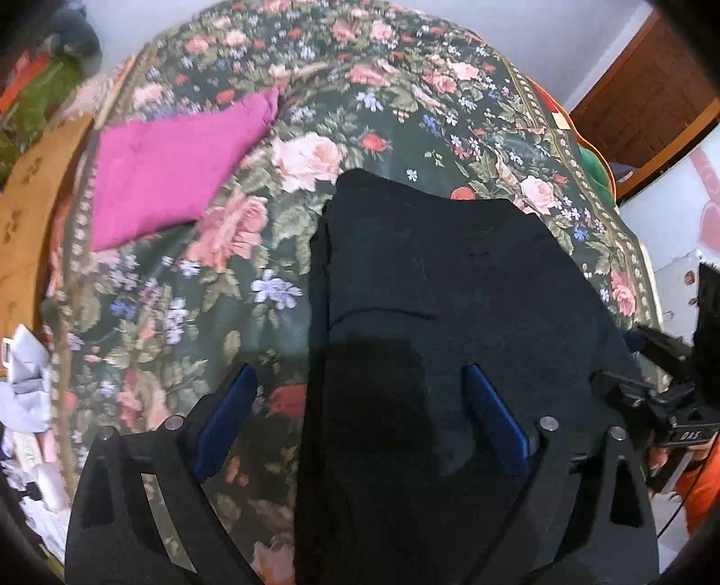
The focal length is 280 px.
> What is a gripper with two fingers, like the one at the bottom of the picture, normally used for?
It is used for grasping, holding and moving objects.
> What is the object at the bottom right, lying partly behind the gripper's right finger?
It is a large piece of black cloth, possibly a garment.
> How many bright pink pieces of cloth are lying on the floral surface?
Just one.
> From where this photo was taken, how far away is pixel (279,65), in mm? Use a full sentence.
In camera coordinates, pixel (279,65) has a depth of 318 millimetres.
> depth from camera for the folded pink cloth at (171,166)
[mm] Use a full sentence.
The folded pink cloth at (171,166) has a depth from the camera of 224 millimetres.
